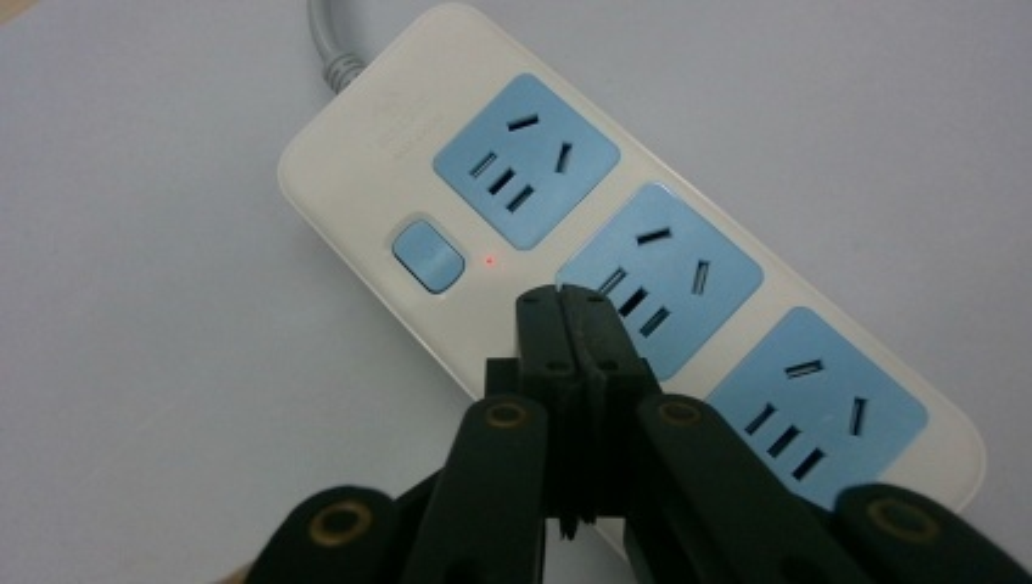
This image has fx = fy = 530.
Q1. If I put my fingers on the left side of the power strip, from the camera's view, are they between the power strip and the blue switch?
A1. yes

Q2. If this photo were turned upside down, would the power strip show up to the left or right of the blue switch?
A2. left

